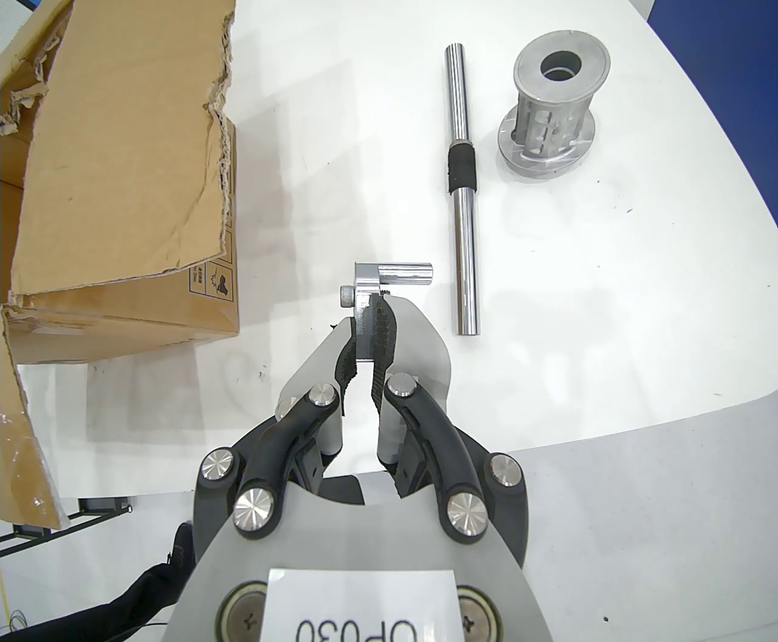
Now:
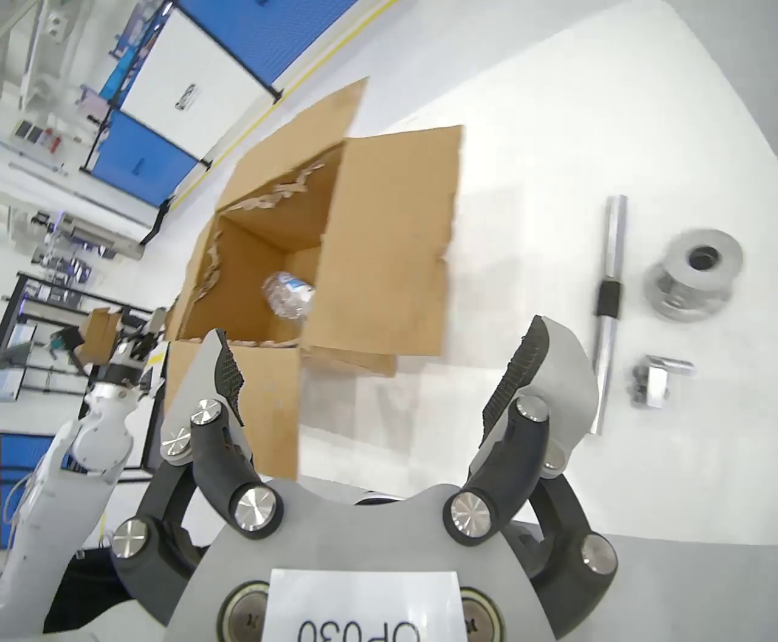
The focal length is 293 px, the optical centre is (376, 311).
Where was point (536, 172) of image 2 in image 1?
[363, 42]
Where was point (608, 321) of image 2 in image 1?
[466, 193]
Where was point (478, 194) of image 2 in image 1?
[299, 81]
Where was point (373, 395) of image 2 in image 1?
[212, 368]
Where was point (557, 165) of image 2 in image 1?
[385, 29]
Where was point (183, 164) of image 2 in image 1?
out of view
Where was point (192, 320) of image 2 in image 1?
out of view
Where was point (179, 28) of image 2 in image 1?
out of view
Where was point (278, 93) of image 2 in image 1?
hidden
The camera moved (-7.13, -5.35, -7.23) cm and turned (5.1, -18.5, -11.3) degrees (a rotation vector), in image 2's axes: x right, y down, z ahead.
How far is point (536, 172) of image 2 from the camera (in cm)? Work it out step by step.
Match in image 1: (363, 42)
Lens distortion: too large to triangulate
Estimated depth: about 33.7 cm
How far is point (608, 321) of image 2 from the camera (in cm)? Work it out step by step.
Match in image 1: (466, 193)
Lens distortion: too large to triangulate
Estimated depth: about 24.5 cm
